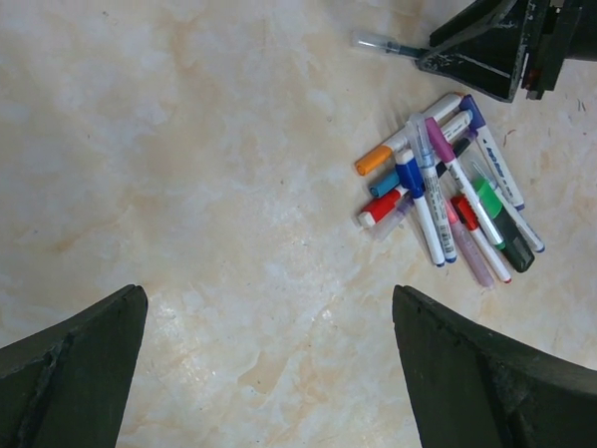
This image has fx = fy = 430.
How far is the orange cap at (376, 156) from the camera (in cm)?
35.7
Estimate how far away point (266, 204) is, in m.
0.318
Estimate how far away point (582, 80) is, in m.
0.443
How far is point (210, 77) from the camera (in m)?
0.297
